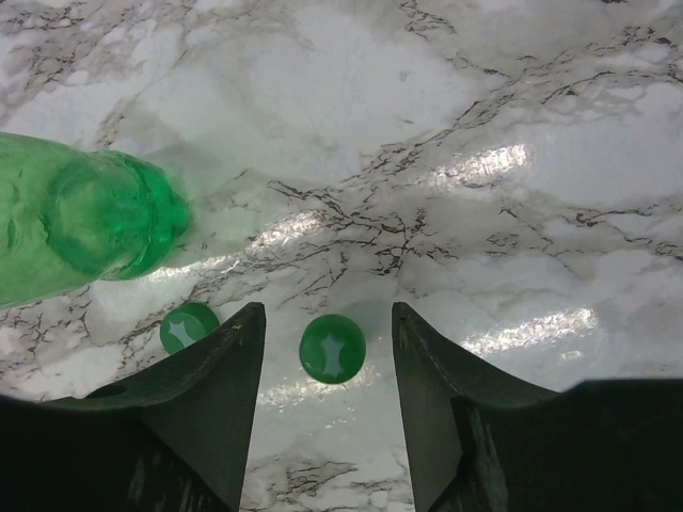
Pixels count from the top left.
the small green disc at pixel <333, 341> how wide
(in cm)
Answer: 2.9 cm
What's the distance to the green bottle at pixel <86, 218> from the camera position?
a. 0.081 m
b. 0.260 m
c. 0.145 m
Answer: c
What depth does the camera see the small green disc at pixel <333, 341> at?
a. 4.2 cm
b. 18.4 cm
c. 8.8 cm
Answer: b
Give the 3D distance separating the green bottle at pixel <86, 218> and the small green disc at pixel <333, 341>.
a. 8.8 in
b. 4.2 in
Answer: b
